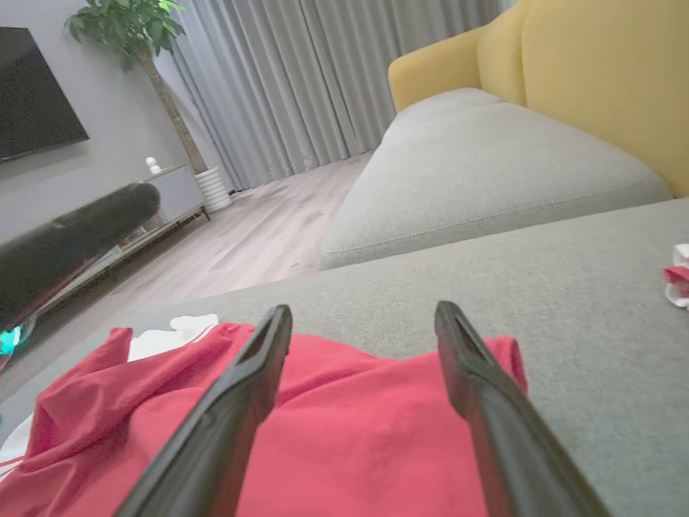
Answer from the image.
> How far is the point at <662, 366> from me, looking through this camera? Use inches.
about 6.5 inches
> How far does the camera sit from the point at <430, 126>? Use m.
about 1.274 metres
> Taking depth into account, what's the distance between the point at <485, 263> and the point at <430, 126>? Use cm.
about 107.9 centimetres
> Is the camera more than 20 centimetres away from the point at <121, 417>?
yep
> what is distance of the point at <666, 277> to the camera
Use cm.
about 20.3 centimetres
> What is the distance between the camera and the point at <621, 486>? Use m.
about 0.128 metres
